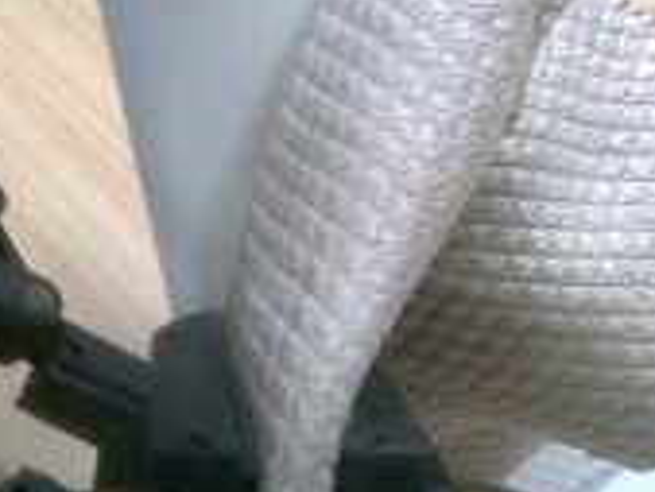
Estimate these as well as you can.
Question: In this picture, how far from the camera is the point at column 114, row 412?
Answer: The point at column 114, row 412 is at a depth of 14.2cm.

Question: Estimate depth: the point at column 91, row 32.
Answer: As far as I can tell, the point at column 91, row 32 is 30.8cm from the camera.

Question: Range to the point at column 242, row 29?
Answer: The z-distance from the camera to the point at column 242, row 29 is 9.5cm.

